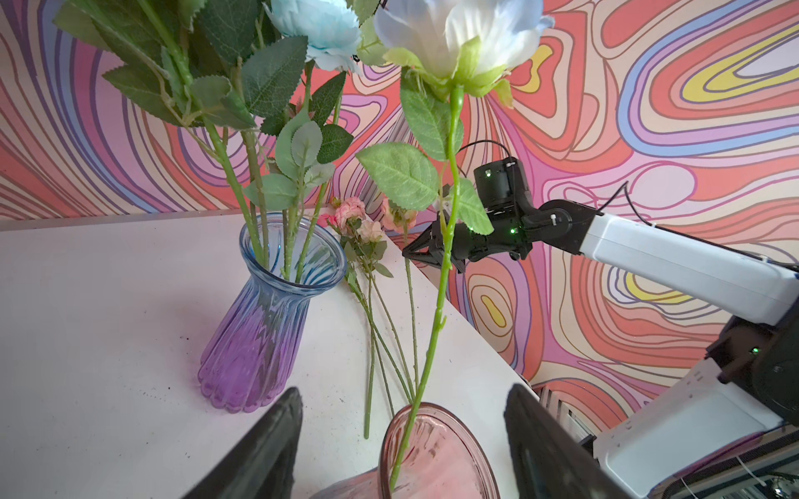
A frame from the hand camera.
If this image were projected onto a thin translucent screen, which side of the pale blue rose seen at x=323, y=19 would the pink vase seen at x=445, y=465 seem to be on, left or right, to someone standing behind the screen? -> left
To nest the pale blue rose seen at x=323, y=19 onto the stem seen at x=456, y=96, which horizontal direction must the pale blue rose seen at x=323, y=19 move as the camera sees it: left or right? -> right
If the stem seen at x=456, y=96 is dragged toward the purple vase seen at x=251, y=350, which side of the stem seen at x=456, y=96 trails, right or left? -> right
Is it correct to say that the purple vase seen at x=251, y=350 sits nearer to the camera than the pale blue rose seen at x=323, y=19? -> no
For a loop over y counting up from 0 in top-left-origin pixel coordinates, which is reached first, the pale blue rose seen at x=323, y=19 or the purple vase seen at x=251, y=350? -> the pale blue rose
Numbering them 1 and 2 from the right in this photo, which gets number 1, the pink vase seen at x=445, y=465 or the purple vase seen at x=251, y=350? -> the pink vase
